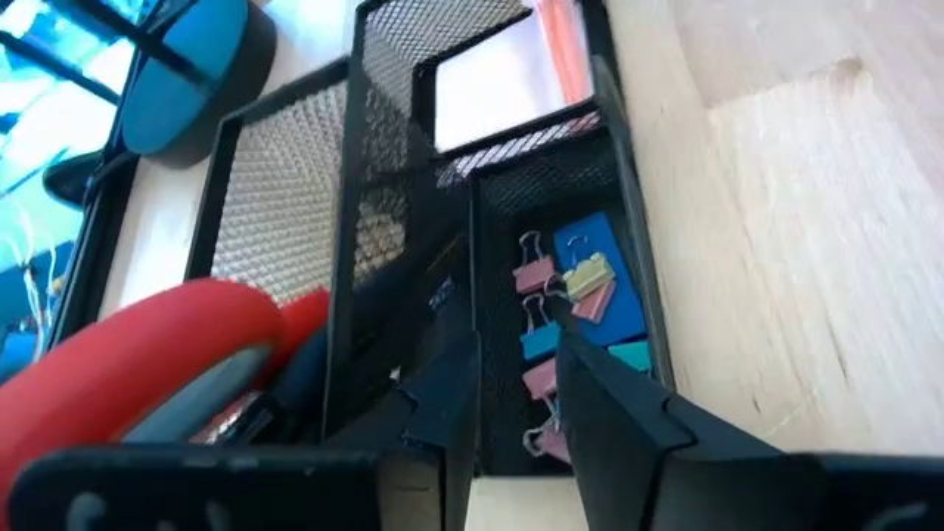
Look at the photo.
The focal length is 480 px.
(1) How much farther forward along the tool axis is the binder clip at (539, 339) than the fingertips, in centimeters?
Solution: The along-axis distance from the fingertips to the binder clip at (539, 339) works out to 6.0 centimeters.
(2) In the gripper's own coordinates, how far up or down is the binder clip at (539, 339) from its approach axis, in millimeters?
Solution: The TCP, moving up or down in the gripper's frame to center on the binder clip at (539, 339), needs to go 29 millimeters down.
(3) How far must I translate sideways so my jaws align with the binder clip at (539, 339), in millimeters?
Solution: Centering the tool tip on the binder clip at (539, 339) calls for a sideways translation of 13 millimeters to the right.
